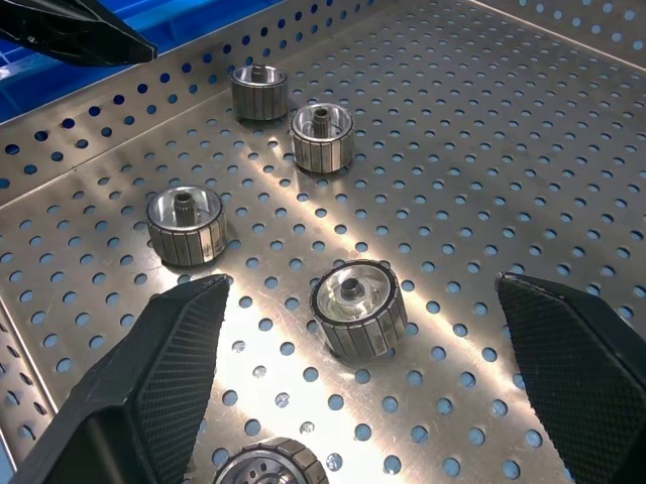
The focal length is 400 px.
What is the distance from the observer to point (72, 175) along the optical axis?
256 millimetres

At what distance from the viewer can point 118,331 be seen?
0.635 ft

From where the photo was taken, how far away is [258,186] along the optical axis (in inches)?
9.84

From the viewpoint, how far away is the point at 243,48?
296 mm

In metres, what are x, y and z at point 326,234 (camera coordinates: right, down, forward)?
(0.004, -0.005, 0.227)

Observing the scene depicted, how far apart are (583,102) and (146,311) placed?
1.060 feet

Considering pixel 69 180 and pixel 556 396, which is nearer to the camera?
pixel 556 396

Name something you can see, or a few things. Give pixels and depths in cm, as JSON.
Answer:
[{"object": "roller", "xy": [356, 308], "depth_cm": 16.5}]

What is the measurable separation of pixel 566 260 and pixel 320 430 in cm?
15.3

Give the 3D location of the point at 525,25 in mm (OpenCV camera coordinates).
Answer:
(178, -191, 347)

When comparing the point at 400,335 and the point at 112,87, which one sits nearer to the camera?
the point at 400,335

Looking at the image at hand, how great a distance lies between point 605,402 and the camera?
65 millimetres

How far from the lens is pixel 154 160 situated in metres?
0.264

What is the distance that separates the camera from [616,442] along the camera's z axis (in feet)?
0.209

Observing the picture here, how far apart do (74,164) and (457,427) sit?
267 millimetres

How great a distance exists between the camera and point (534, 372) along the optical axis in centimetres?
8.6

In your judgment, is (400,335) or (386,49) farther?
(386,49)

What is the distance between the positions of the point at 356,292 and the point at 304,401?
53 mm
